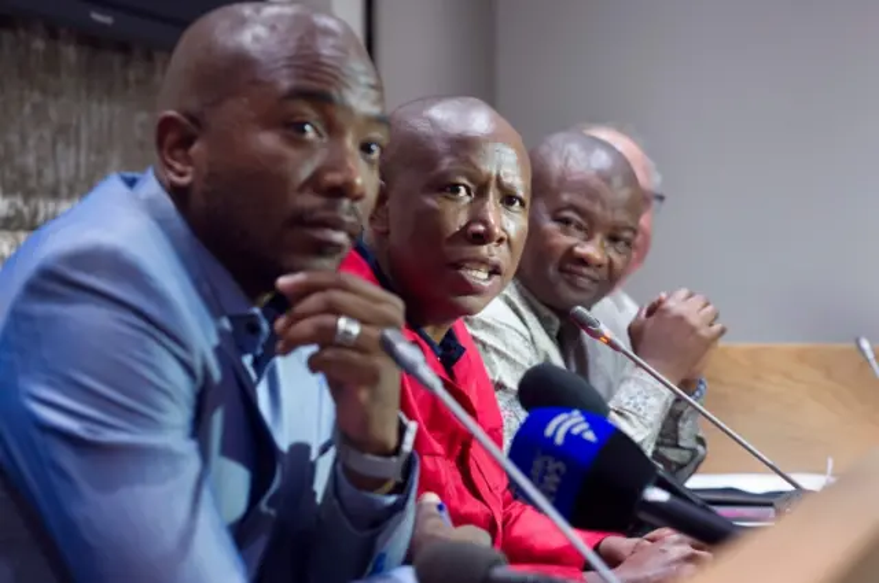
How far off is the man in patterned jacket at pixel [589, 279] from whoever took this picture? Answer in meters. Roughly is fine. Reply in plain English. Answer: 2.6 m from the camera.
How far off is the white paper on table from whoever took this picture? Answer in meters. Roughly is fine. Reply in plain English. Answer: 3.1 m from the camera.
How far off is the microphone foam windscreen at pixel [583, 467] from whoever took this picture? Answer in meters. Roughly is fine. Reply in plain English. Answer: 1.8 m from the camera.
How far off is the microphone at pixel [637, 361] from whoever took this picture? Answer in meters. Roughly is fine. Reply in plain English. Answer: 2.2 m from the camera.
How far off is the spot at pixel [874, 67] from whoever took this picture? Answer in meters. Roughly is fine. Reply in plain English. Answer: 4.0 m from the camera.
